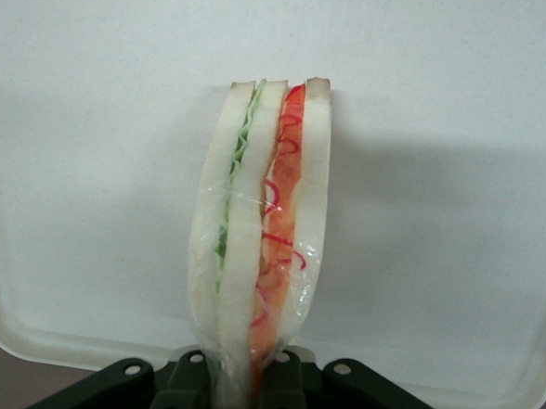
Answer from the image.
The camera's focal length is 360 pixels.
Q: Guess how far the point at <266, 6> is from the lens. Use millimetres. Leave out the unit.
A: 177
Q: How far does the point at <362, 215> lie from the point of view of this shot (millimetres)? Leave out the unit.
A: 208
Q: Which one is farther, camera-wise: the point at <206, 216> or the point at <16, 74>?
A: point at <16, 74>
